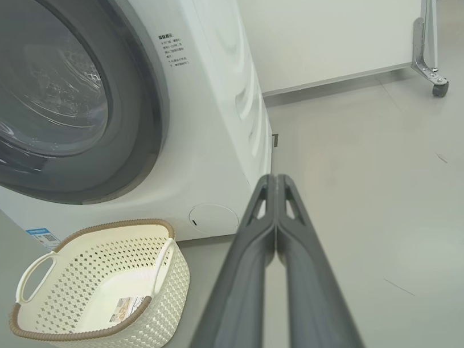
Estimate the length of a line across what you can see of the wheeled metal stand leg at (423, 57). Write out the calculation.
Real size ≈ 25.1 cm
Endpoints: (413, 31), (438, 96)
Apparent size = √((438 - 413)² + (96 - 31)²) = 70 px
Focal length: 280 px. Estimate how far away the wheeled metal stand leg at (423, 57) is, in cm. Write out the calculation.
Distance from the camera = focal length · real size / apparent size = 280 · 25.1 / 70 = 100.4 cm
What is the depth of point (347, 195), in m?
0.72
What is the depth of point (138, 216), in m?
0.62
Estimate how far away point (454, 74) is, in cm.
105.5
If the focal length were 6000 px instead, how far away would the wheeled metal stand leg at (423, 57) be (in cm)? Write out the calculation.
Distance from the camera = focal length · real size / apparent size = 6000 · 25.1 / 70 = 2151.4 cm
